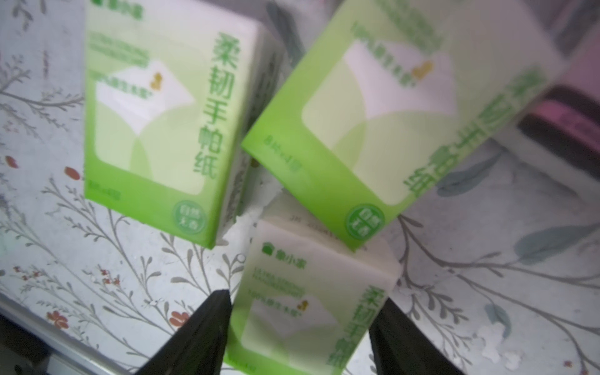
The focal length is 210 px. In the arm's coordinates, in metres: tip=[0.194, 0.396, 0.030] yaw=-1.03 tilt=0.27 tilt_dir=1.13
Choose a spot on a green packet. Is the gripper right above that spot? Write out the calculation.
Green packet: at (308, 305)
Going straight down, the gripper lands at: (298, 304)
Error right in the image ≈ 0.005 m
Error up in the image ≈ 0.013 m
Image right, in the arm's axes = (cos(yaw), sin(yaw)) = (cos(-1.03), sin(-1.03)) = (0.515, -0.857)
Image up, in the arm's axes = (-sin(yaw), cos(yaw)) = (0.857, 0.515)
Move = error right × image right + error up × image up = 0.005 × (0.515, -0.857) + 0.013 × (0.857, 0.515) = (0.014, 0.002) m
New position = tip + move = (0.194, 0.396) + (0.014, 0.002) = (0.208, 0.398) m
Distance to move = √(0.014² + 0.002²) = 0.014 m
Lined up (within 0.02 m)? 0.014 < 0.02, so yes
